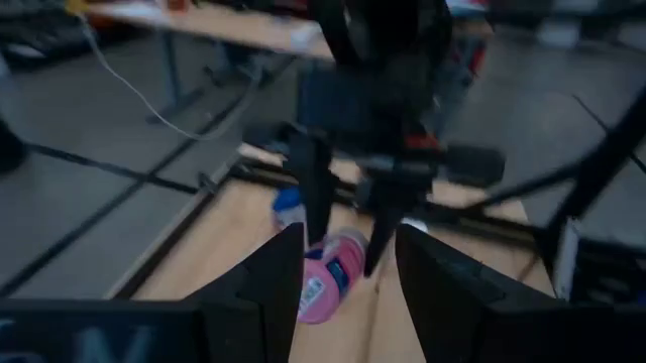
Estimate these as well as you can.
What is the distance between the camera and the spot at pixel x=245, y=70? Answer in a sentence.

Relative to the camera, the spot at pixel x=245, y=70 sits at a depth of 3614 millimeters.

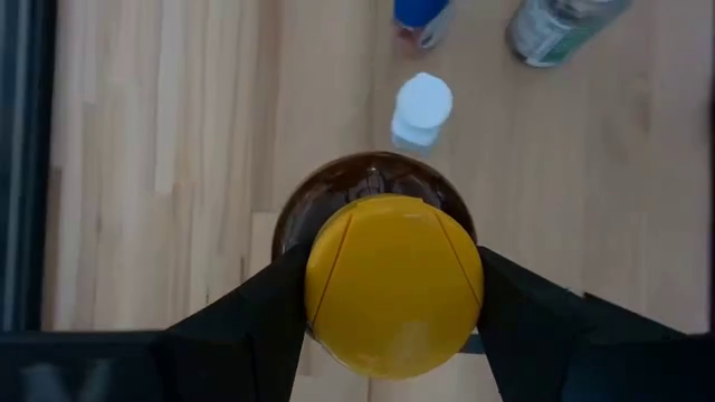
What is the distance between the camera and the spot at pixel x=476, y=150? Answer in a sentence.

Relative to the camera, the spot at pixel x=476, y=150 sits at a depth of 341 millimeters.

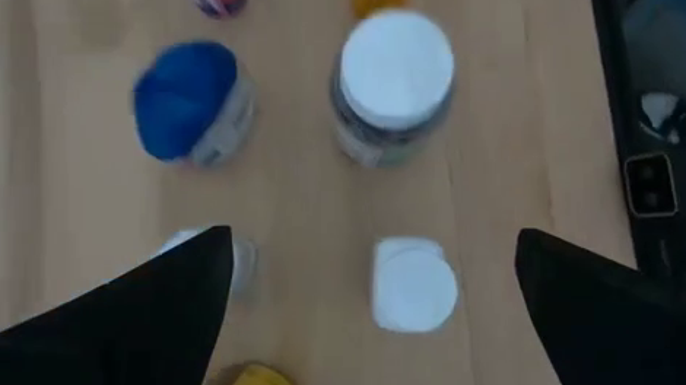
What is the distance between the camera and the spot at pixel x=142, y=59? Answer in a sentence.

Relative to the camera, the spot at pixel x=142, y=59 sits at a depth of 374 millimeters.

